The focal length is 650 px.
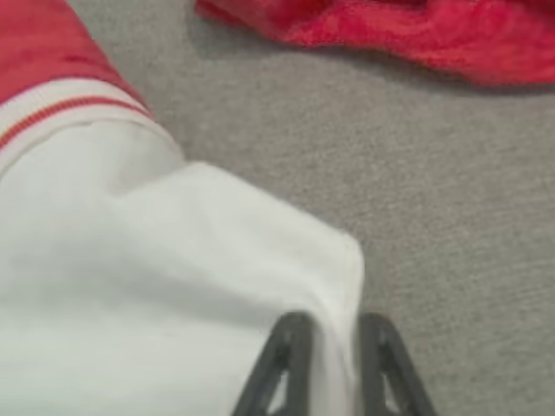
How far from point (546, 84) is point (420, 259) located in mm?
74

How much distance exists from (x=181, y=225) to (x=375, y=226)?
5.6 centimetres

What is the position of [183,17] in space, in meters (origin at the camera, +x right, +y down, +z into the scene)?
(-0.031, -0.063, 0.228)

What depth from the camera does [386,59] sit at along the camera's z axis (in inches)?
7.98

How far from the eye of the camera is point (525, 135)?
176mm

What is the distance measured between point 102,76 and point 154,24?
0.080 meters

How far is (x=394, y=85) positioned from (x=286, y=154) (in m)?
0.040

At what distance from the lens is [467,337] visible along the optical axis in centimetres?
14.0

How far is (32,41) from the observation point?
0.525ft

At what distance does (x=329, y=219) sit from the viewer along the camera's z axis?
16.6cm

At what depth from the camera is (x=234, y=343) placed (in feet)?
0.397

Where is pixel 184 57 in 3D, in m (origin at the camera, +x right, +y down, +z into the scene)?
(-0.029, -0.047, 0.214)

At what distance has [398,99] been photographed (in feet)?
0.626

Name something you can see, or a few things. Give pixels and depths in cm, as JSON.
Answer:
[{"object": "white sleeve", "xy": [57, 382], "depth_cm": 12.7}]

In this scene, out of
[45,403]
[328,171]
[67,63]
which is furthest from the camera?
[328,171]

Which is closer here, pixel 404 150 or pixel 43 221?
pixel 43 221

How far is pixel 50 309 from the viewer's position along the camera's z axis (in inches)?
5.20

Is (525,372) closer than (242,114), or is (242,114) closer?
(525,372)
